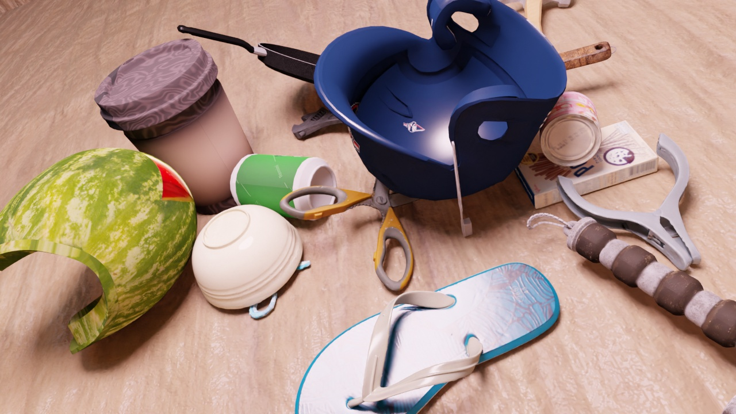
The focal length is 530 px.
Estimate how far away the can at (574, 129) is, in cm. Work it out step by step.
Endpoints: (570, 91), (570, 167)
Real size ≈ 8.9 cm
Size in the image = 167 - 91 = 76 px
Distance from the camera = focal length · real size / size in the image = 530 · 8.9 / 76 = 62.1 cm
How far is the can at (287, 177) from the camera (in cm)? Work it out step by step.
Endpoints: (230, 179), (336, 186)
Real size ≈ 15.2 cm
Size in the image = √((336 - 230)² + (186 - 179)²) = 106 px
Distance from the camera = focal length · real size / size in the image = 530 · 15.2 / 106 = 76.0 cm
